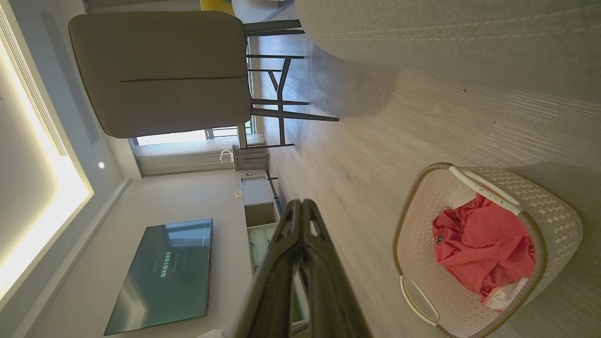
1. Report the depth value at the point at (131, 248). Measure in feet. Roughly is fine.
That's 8 ft.
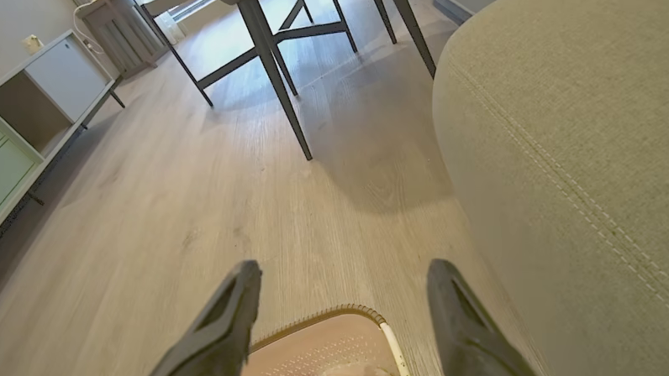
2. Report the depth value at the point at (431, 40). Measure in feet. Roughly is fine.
That's 4 ft.
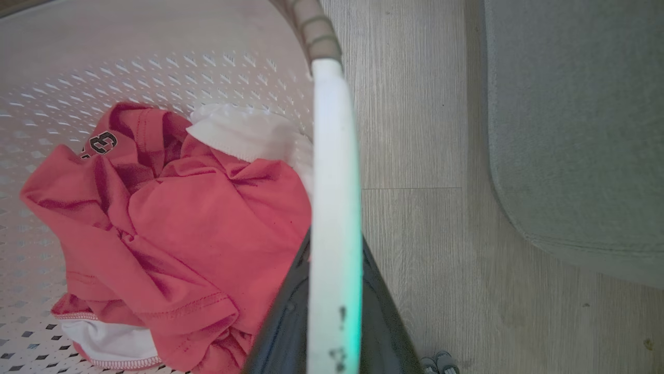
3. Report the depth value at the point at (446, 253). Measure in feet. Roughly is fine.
That's 1 ft.
